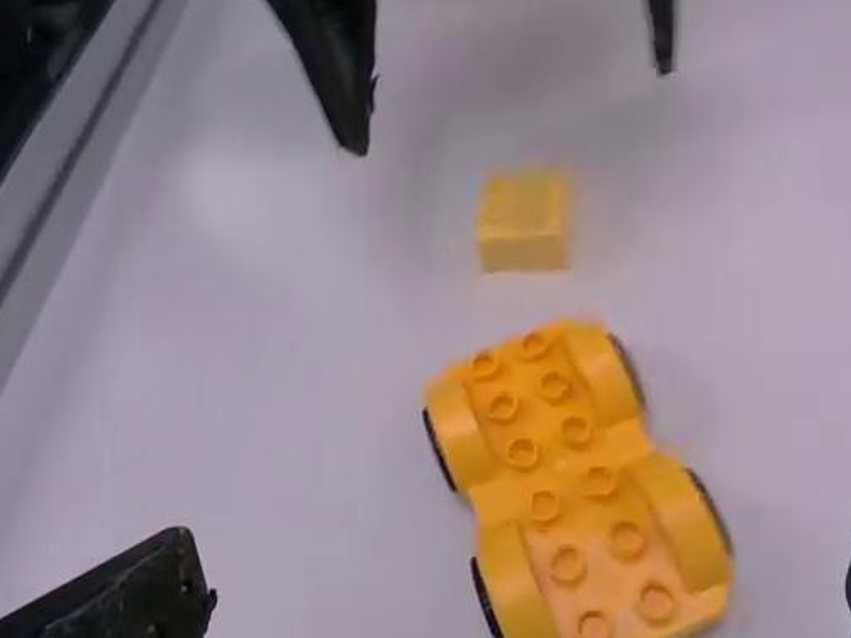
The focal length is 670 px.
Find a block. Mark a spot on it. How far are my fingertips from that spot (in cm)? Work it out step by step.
Where the fingertips would meet: at (527, 564), depth ≈ 9.5 cm
Block: at (526, 209), depth ≈ 24.7 cm
Forward = object depth − fingertip depth = 24.7 − 9.5 = 15.2 cm
Right of the fingertips ≈ 0.1 cm
Down from the fingertips ≈ -7.6 cm
Distance = √(forward² + right² + down²) = √(15.2² + 0.1² + (-7.6)²) = 17.0 cm
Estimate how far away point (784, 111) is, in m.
0.29
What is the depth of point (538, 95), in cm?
32.4
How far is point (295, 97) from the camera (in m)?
0.36
